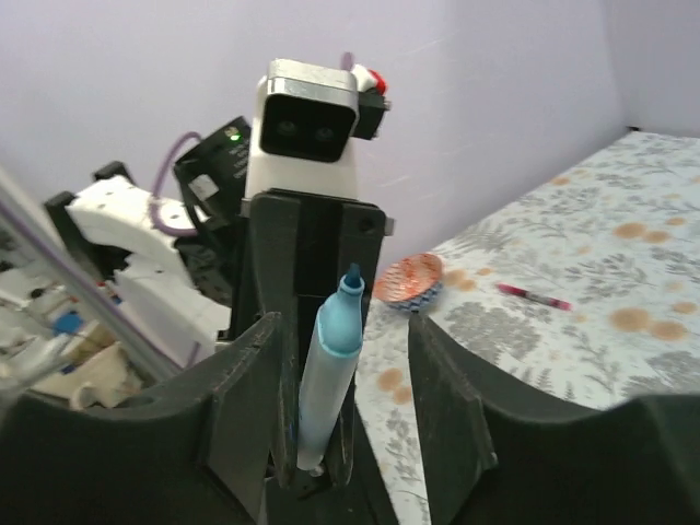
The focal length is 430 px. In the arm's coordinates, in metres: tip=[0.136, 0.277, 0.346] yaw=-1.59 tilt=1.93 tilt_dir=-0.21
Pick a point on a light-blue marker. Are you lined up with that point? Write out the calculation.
Light-blue marker: pixel (336, 339)
Where the gripper would land if lowered vertically: below the picture
Error right in the picture ≈ 0.000 m
Error up in the picture ≈ -0.017 m (measured in the arm's xy plane; from this camera angle, the point appears above the landing spot)
Picture right, in the arm's axes = (cos(yaw), sin(yaw)) = (cos(-1.59), sin(-1.59)) = (-0.019, -1.000)
Picture up, in the arm's axes = (-sin(yaw), cos(yaw)) = (1.000, -0.019)
Move = error right * picture right + error up * picture up = 0.000 * (-0.019, -1.000) + (-0.017) * (1.000, -0.019) = (-0.017, 0.000) m
Goal = tip + move = (0.136, 0.277) + (-0.017, 0.000) = (0.119, 0.277) m
Length of the move = sqrt((-0.017)^2 + 0.000^2) = 0.017 m
Lined up (within 0.02 m)? 0.017 < 0.02, so yes
